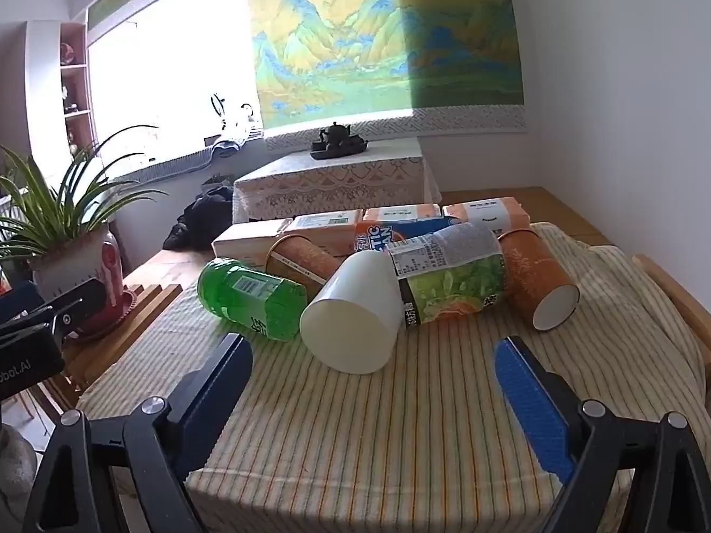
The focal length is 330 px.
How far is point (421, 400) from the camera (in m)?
0.223
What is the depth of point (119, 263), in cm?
39.3
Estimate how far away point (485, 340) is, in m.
0.271
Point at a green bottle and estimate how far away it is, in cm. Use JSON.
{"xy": [268, 303], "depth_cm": 27.7}
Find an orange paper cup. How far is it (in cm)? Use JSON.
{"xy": [538, 286], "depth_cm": 25.1}
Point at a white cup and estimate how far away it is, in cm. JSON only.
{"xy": [351, 325], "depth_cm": 23.6}
